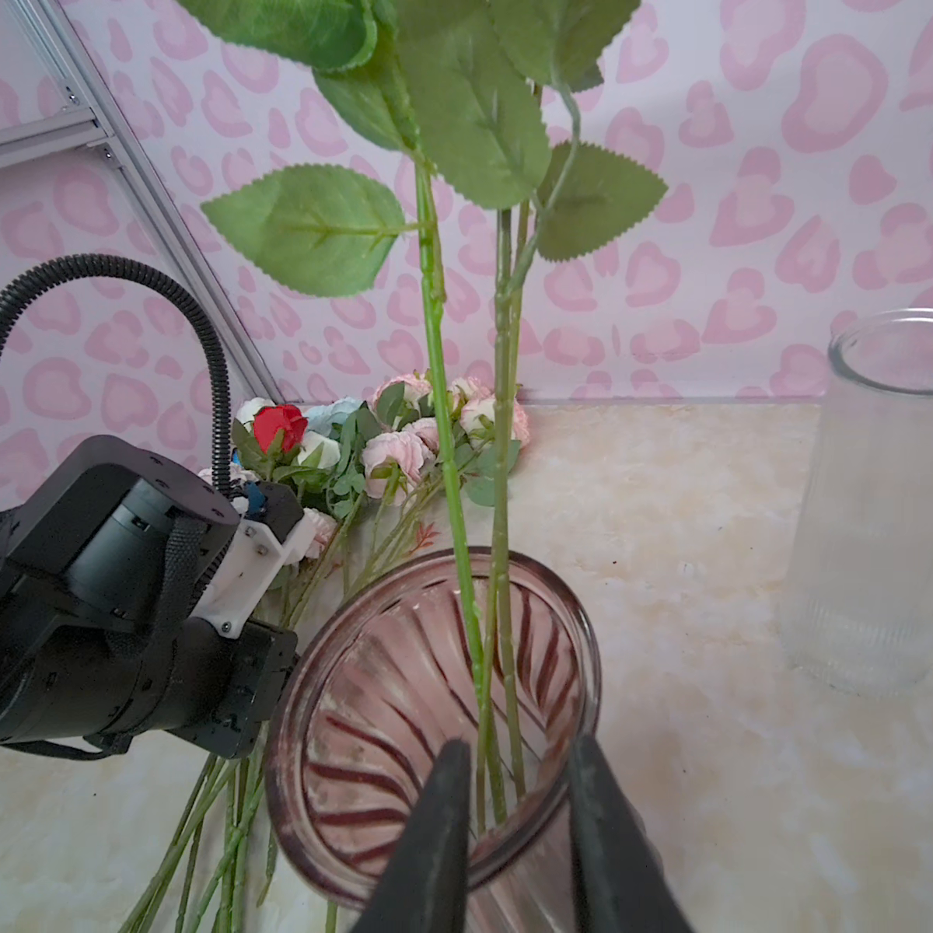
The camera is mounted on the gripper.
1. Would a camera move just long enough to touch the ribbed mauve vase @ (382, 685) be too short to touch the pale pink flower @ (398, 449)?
Yes
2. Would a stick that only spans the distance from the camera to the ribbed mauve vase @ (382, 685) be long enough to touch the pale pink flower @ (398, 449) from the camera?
No
